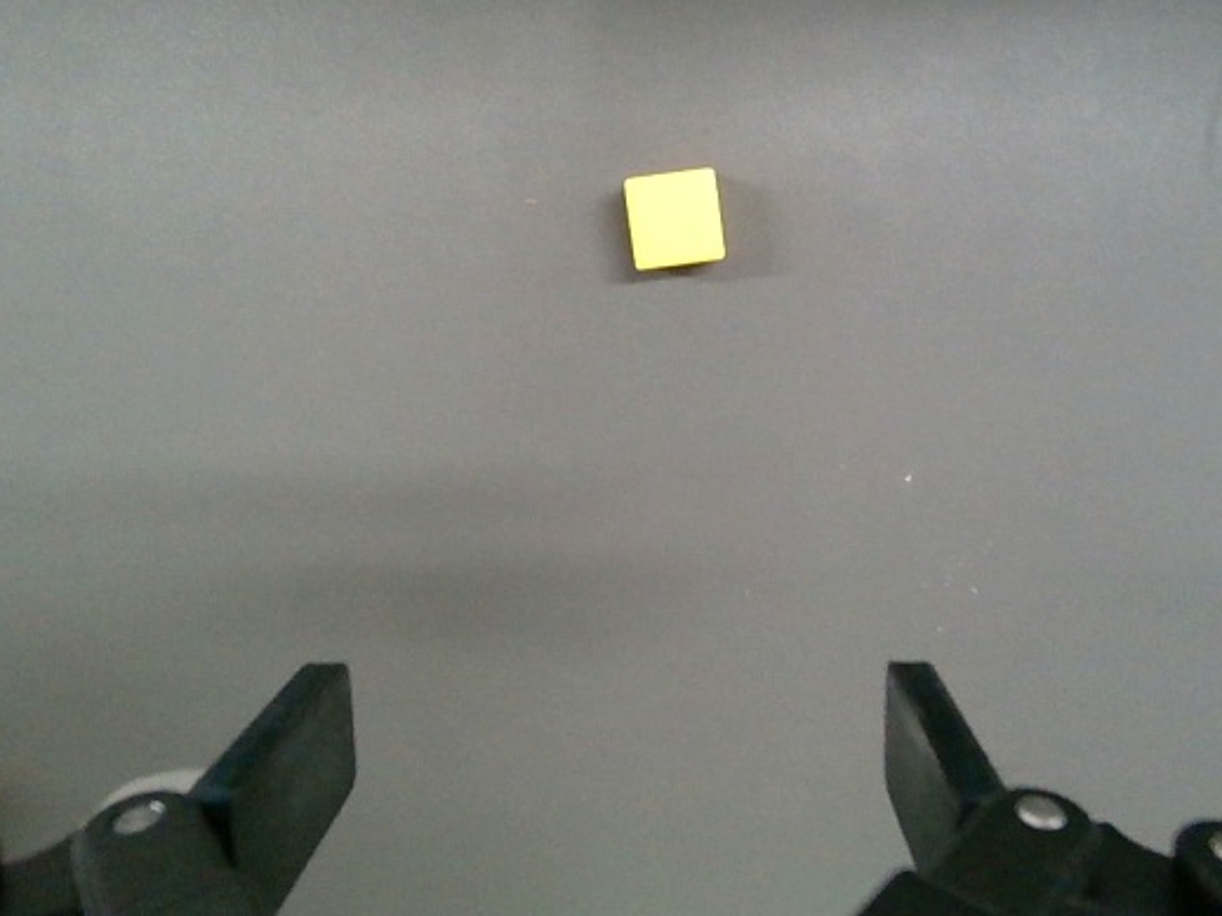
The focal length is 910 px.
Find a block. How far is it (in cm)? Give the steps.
Location: (672, 206)
Endpoints: (669, 172), (680, 266)
Size in pixels = √((680 − 669)² + (266 − 172)²) = 95 px
Real size ≈ 5.1 cm
Depth = focal length × real size ÷ size in pixels = 910 × 5.1 ÷ 95 = 48.9 cm
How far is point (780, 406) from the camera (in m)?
0.56
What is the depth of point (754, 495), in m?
0.57
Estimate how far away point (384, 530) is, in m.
0.58
